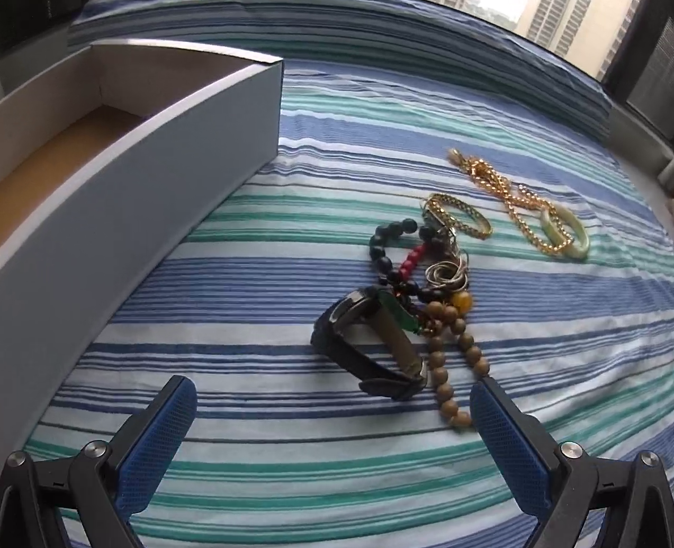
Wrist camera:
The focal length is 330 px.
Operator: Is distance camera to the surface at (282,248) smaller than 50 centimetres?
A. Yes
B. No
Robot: A.
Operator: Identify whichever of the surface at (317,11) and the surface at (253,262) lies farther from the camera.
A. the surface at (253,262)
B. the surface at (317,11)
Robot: B.
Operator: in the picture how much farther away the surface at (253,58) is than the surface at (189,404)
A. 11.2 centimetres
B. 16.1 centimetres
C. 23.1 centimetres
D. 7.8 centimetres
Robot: A.
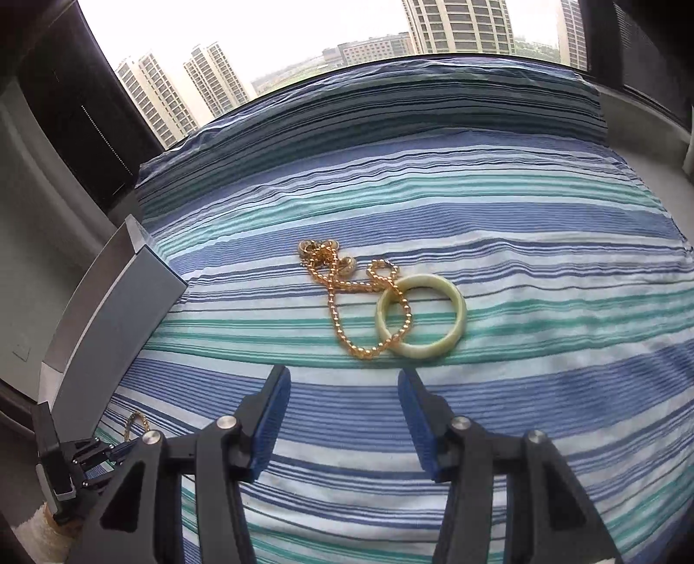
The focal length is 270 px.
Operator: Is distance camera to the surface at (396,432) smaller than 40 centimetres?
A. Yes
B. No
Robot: A.
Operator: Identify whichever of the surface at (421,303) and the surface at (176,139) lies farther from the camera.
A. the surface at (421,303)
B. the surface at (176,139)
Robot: B.
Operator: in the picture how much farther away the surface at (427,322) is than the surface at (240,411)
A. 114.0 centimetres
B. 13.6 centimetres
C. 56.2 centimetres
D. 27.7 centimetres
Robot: B.
